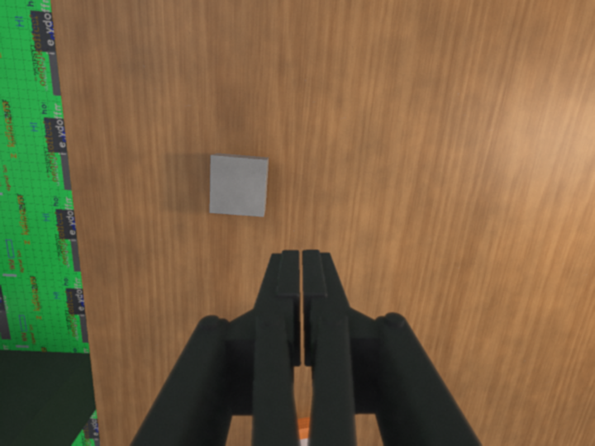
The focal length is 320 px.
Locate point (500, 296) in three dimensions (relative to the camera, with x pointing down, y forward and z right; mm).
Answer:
(94, 415, 260)

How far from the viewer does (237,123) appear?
34.6 cm

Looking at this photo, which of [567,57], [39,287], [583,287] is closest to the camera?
[567,57]

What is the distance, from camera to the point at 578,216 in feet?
1.277

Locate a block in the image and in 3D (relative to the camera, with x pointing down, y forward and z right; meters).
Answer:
[238,184], at (-0.039, 0.330, -0.060)

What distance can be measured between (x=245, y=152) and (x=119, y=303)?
0.244 metres

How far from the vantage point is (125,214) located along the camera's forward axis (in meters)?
0.369

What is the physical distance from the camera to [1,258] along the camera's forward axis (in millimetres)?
1307

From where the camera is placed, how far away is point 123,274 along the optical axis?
389 millimetres

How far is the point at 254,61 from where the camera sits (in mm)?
331

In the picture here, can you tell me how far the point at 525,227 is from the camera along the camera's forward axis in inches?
15.37

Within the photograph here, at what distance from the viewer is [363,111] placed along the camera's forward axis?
1.141 feet

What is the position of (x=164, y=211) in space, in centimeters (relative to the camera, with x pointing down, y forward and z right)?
(-1.3, 37.0, -15.1)

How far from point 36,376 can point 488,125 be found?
1712 mm

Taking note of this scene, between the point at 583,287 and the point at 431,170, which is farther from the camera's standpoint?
the point at 583,287

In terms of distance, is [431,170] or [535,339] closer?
[431,170]

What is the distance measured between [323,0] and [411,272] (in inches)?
12.35

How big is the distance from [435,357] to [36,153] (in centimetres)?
145.1
